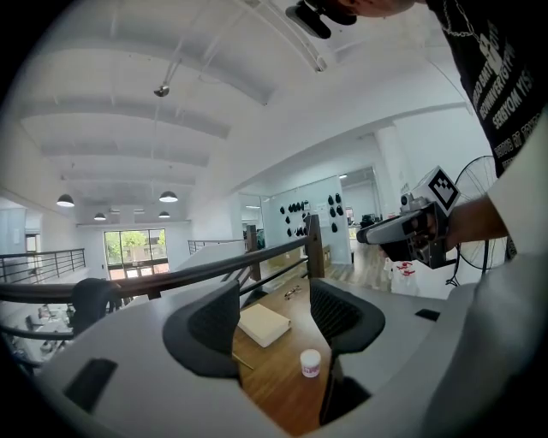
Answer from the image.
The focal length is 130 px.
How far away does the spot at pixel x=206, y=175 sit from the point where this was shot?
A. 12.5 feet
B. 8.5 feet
A
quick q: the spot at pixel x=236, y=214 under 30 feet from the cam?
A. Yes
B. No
A
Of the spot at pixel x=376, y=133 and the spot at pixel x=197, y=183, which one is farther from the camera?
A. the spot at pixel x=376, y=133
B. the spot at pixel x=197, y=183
B
